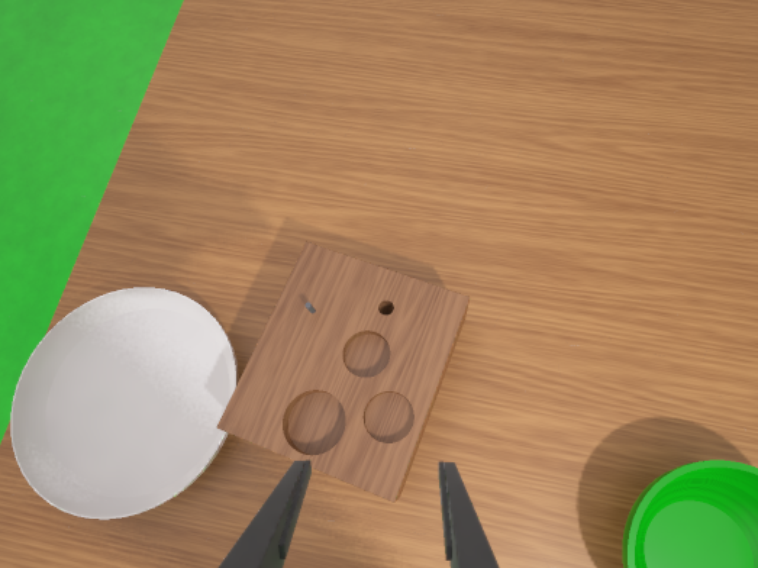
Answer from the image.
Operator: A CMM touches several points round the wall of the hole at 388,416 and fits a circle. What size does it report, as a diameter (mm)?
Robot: 34 millimetres
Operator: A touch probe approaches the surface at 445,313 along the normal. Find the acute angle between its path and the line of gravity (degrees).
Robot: 0 deg
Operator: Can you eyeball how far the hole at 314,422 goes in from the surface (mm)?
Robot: 13 millimetres
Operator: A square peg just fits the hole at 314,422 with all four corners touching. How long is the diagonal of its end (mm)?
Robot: 43 millimetres
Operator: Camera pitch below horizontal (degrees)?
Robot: 68 deg
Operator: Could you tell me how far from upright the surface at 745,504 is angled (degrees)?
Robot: 41 deg
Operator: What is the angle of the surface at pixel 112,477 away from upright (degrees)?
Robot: 90 deg
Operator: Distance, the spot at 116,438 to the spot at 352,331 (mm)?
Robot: 215 millimetres
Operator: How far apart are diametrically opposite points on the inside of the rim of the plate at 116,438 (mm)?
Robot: 177 millimetres
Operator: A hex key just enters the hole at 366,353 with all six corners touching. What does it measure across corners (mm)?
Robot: 34 millimetres
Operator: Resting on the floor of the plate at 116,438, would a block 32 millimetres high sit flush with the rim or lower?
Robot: no
